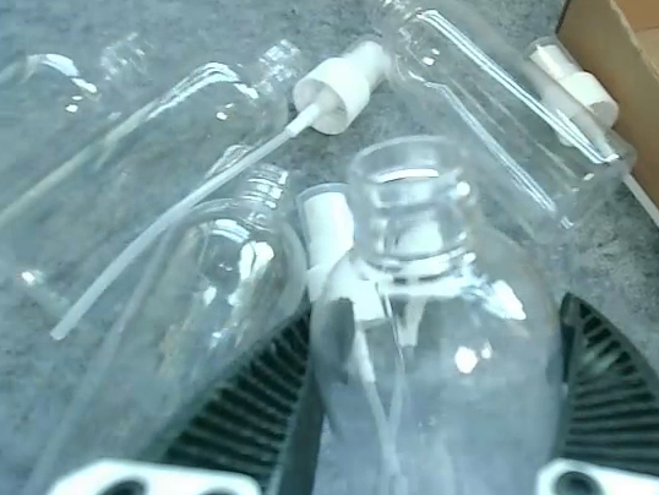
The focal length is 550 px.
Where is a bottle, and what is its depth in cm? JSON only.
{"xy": [479, 93], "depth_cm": 21.5}
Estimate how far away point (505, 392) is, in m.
0.099
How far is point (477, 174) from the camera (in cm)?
19.7
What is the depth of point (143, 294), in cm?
17.0
